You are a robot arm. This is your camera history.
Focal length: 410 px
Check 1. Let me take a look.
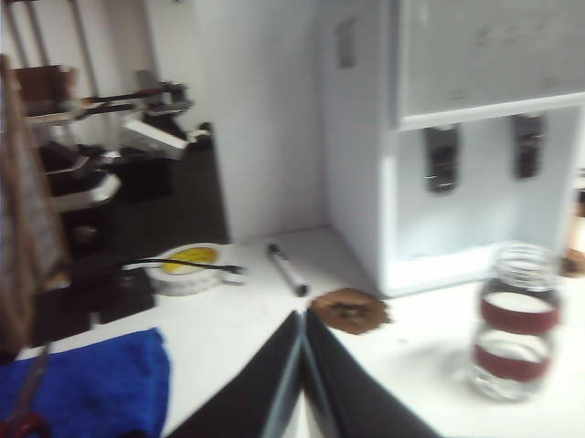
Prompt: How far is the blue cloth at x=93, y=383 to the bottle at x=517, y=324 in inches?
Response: 16.0

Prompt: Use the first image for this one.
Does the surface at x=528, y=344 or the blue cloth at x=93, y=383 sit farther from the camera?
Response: blue cloth at x=93, y=383

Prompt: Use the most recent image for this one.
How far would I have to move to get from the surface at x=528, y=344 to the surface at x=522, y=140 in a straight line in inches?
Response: 9.8

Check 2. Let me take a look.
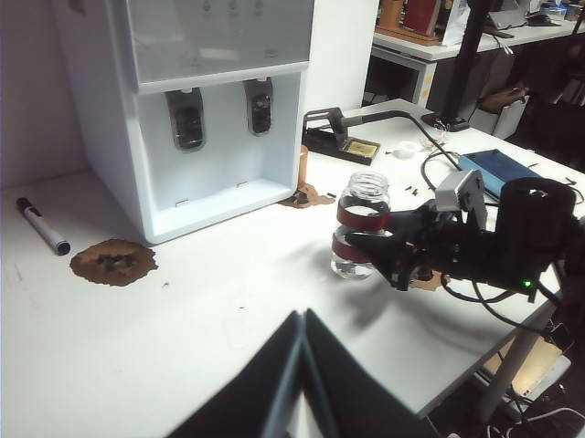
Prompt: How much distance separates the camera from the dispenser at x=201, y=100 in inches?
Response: 20.6

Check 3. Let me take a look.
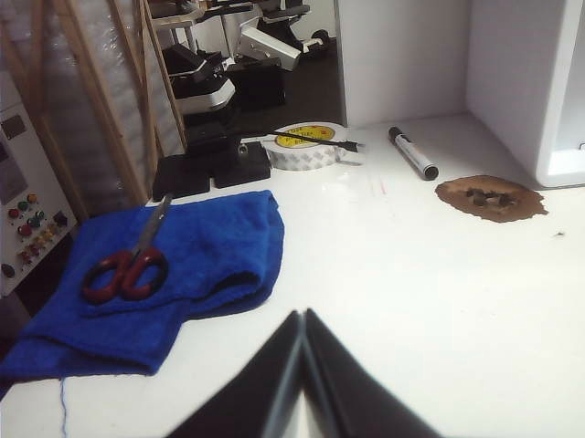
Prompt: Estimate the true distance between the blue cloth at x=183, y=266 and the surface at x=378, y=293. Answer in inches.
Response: 7.1

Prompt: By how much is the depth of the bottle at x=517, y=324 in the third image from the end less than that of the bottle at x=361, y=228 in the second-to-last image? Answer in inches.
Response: 5.4

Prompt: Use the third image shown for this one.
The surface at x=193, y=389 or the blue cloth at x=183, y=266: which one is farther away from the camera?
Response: blue cloth at x=183, y=266

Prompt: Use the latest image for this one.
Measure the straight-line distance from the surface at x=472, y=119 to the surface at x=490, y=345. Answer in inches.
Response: 17.5

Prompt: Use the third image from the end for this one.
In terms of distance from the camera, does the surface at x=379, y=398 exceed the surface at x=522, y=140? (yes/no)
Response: No

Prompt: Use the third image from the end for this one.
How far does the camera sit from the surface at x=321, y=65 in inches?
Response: 26.8

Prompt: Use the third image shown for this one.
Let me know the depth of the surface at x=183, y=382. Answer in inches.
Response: 12.0

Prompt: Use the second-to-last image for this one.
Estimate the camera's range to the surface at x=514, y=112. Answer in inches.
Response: 93.3

